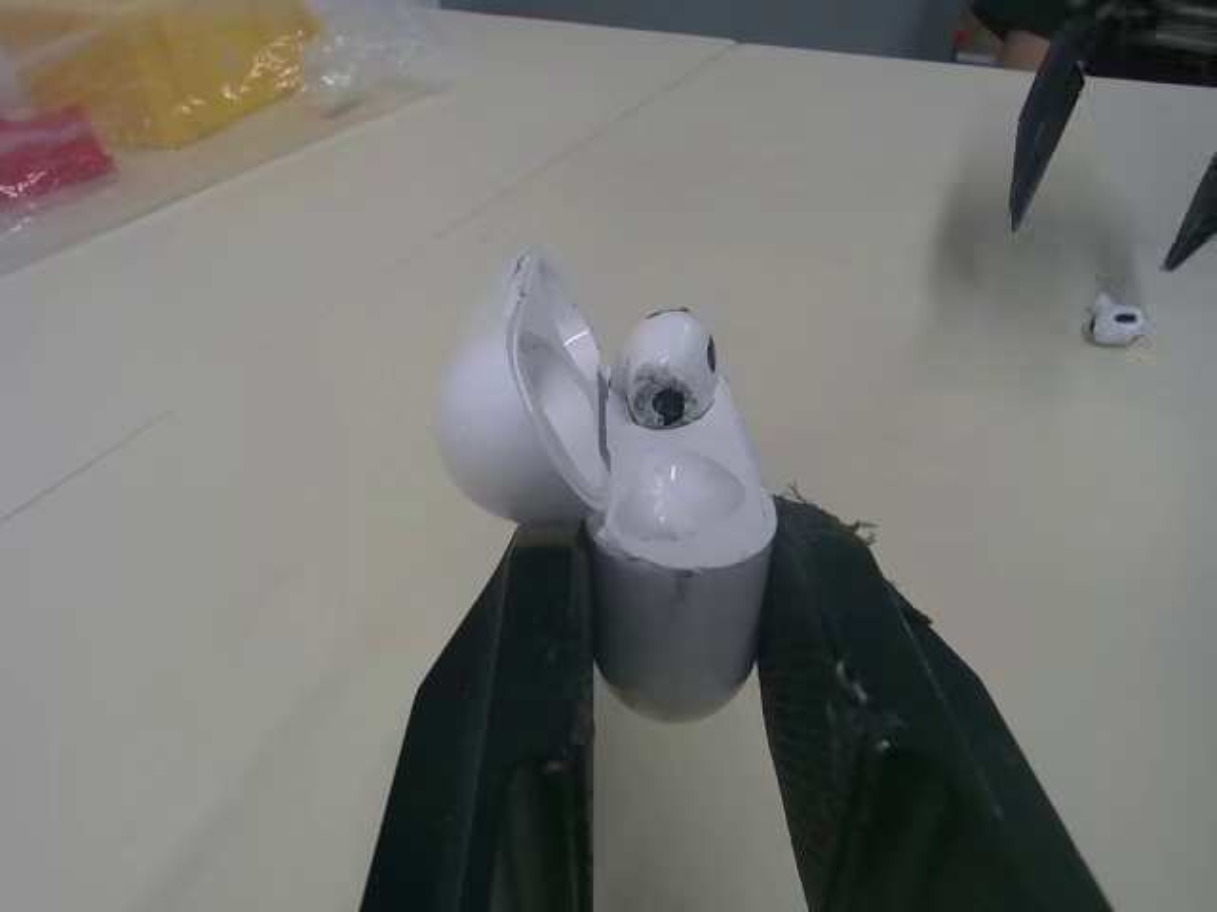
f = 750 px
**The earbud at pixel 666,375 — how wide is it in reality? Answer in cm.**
1.3 centimeters

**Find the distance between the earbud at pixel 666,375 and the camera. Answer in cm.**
8.7 centimeters

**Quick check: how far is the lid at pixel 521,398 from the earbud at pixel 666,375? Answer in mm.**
23 millimeters

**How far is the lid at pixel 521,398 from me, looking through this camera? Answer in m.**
0.070 meters

